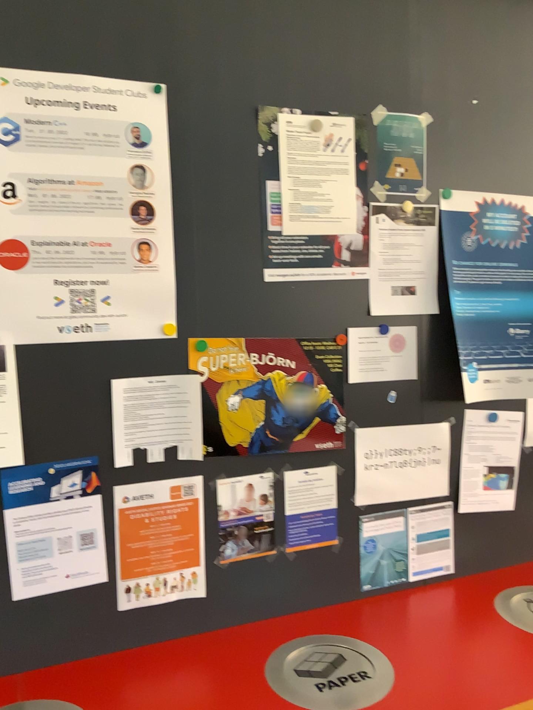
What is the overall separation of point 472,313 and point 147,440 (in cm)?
96

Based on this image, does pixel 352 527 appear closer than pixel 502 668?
No

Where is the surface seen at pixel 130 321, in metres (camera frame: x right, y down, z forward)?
(-0.31, -0.06, 1.36)

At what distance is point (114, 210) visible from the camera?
1.33m

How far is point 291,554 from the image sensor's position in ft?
5.05

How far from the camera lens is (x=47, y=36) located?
4.17 ft

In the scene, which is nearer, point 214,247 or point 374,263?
point 214,247

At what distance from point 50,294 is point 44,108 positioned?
15.6 inches

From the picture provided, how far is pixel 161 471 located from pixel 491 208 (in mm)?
1164

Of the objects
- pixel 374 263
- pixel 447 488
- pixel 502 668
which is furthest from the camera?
pixel 447 488

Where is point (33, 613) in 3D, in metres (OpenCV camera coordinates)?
(-0.52, 0.59, 1.32)

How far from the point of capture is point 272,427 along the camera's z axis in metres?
1.49

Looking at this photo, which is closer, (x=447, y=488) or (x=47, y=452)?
(x=47, y=452)

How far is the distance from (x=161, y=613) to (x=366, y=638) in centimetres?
49

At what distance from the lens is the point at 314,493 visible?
5.07ft

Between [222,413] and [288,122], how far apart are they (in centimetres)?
74

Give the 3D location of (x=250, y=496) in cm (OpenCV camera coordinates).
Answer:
(-4, 38, 149)

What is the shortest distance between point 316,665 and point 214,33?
1.47 m

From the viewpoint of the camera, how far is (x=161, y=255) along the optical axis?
1.37 metres

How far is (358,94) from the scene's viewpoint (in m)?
1.53

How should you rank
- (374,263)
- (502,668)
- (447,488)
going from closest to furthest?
(502,668)
(374,263)
(447,488)

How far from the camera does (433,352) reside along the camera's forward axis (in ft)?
5.41

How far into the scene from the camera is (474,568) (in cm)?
174
